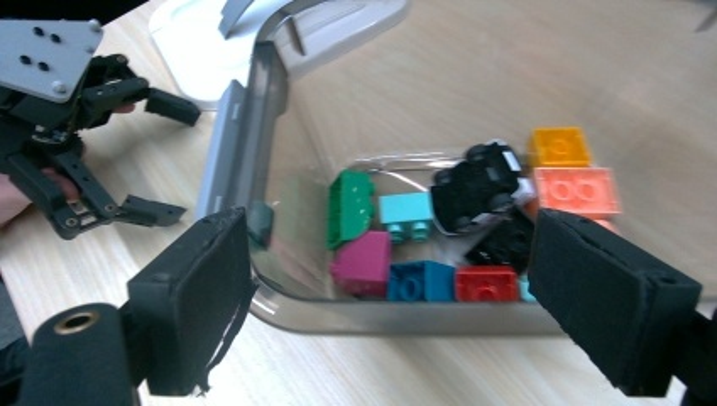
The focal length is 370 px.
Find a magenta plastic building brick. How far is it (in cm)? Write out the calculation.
Position in the image: (362, 259)
Endpoints: (334, 260), (390, 264)
Size in the image = sqrt((390 - 334)**2 + (264 - 260)**2) = 56 px
Real size ~ 3.3 cm
Distance from the camera = focal length * real size / size in the image = 370 * 3.3 / 56 = 21.8 cm
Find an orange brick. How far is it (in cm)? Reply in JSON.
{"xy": [558, 149], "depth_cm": 25.2}
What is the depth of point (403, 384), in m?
0.219
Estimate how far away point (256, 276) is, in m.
0.123
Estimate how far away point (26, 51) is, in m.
0.187
